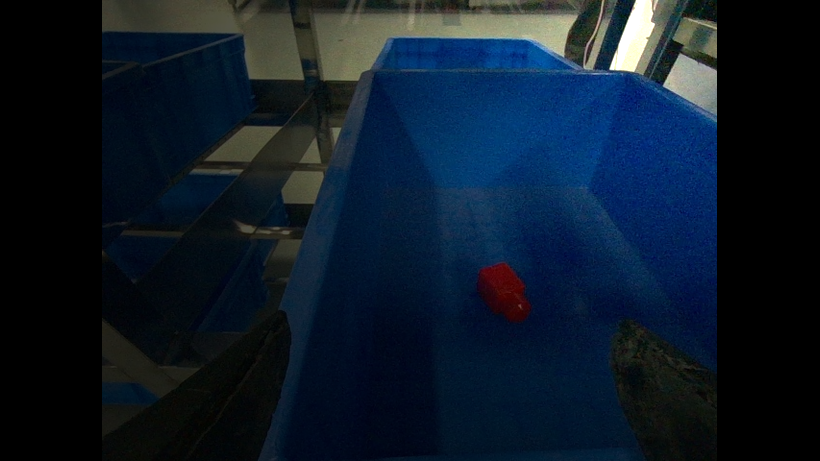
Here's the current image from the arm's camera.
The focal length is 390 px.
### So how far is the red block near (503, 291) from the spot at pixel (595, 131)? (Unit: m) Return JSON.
{"answer_m": 0.317}

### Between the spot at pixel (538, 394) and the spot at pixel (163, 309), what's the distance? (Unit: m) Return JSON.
{"answer_m": 0.352}

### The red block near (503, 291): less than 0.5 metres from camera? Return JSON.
{"answer": true}

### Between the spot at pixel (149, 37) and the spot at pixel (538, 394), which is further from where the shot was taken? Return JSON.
{"answer": "spot at pixel (149, 37)"}

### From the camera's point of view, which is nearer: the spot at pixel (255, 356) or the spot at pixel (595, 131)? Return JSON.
{"answer": "spot at pixel (255, 356)"}

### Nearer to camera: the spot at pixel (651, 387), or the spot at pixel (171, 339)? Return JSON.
{"answer": "spot at pixel (651, 387)"}

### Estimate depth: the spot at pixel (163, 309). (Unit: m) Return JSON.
{"answer_m": 0.367}

